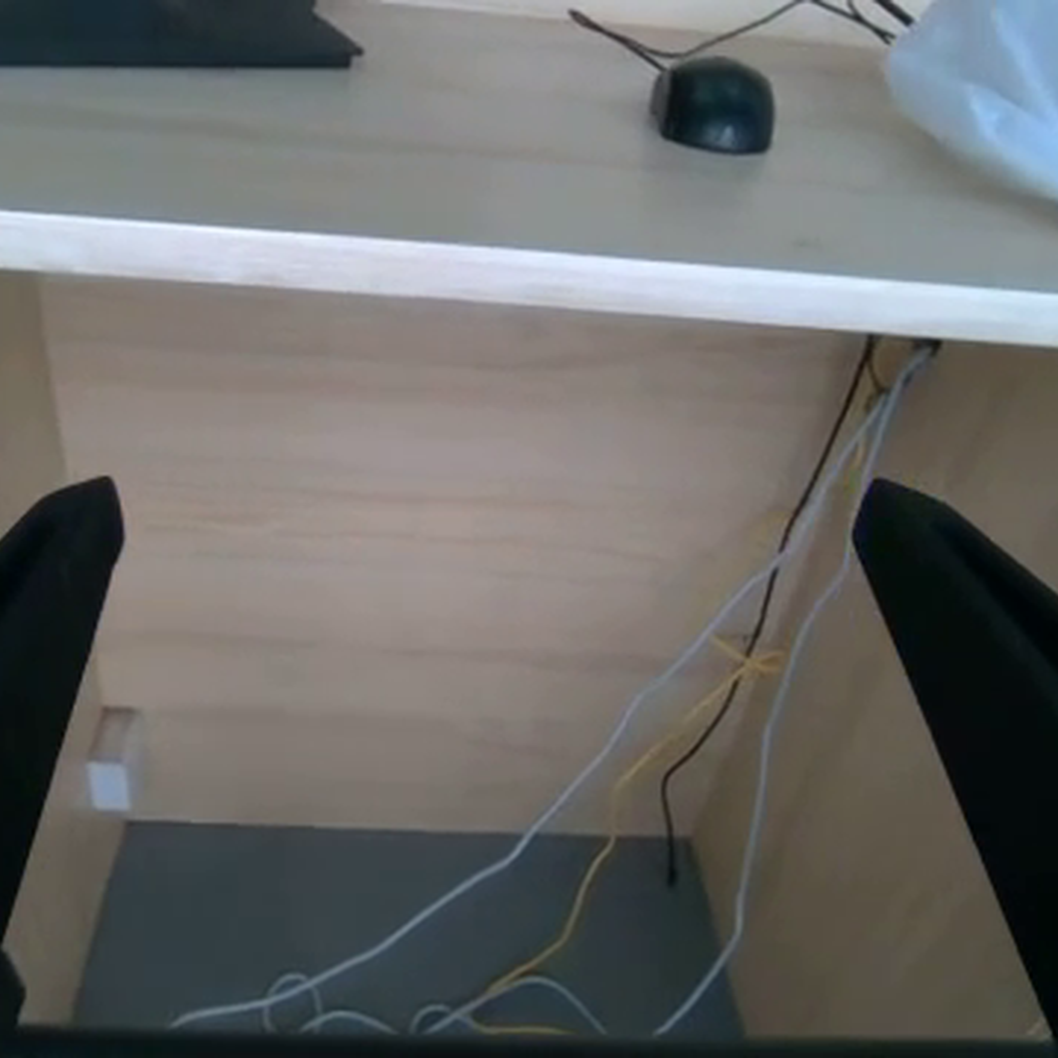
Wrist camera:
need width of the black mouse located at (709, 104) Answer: 5.6 cm
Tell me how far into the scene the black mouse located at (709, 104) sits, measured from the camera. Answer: 42.5 cm
